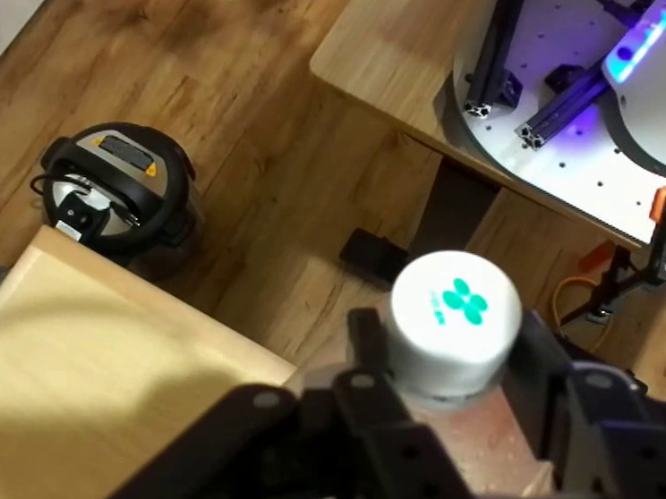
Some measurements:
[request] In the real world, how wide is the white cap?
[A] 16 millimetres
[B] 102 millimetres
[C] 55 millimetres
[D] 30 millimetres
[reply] D
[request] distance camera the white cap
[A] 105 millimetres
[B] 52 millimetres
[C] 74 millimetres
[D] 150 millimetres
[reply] D
